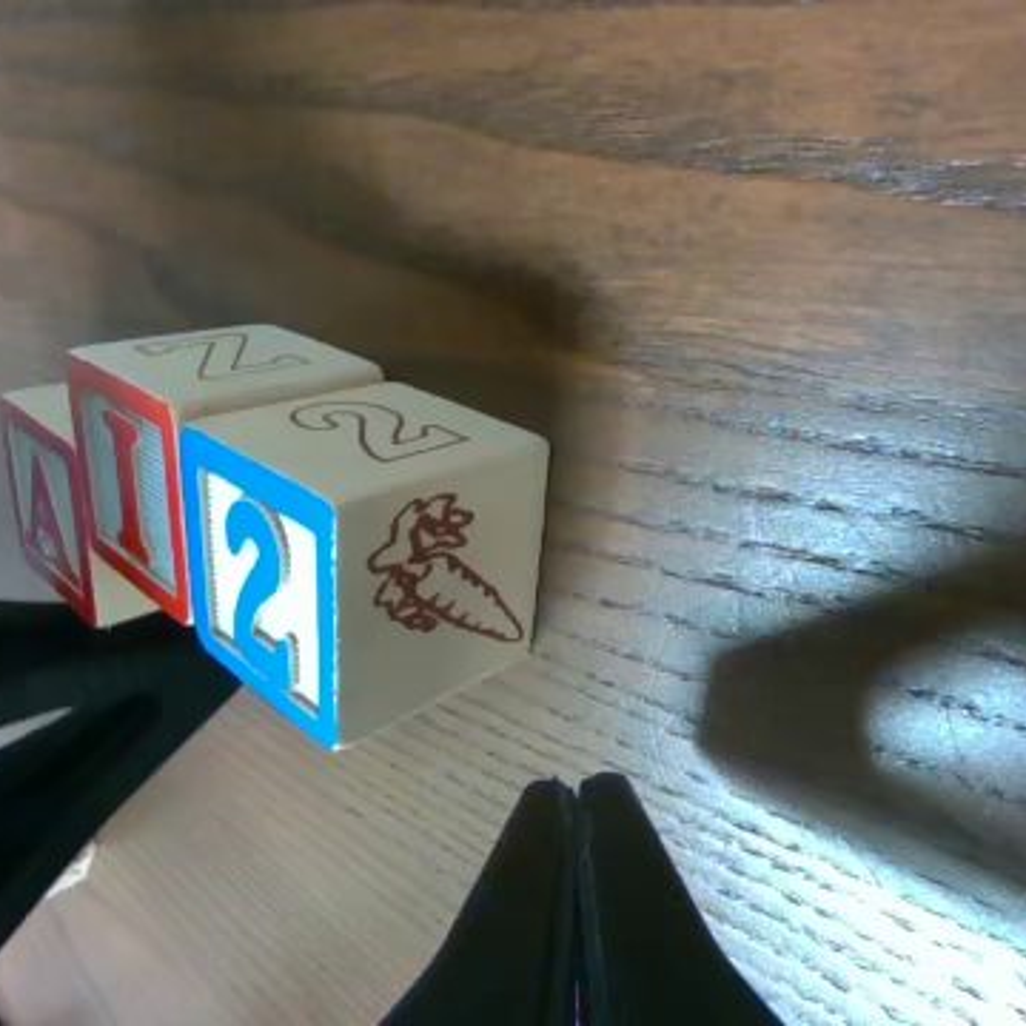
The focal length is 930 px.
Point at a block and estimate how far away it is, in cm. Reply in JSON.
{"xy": [360, 494], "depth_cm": 8.8}
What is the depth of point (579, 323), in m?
0.099
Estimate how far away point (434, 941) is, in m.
0.152
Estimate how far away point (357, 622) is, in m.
0.093
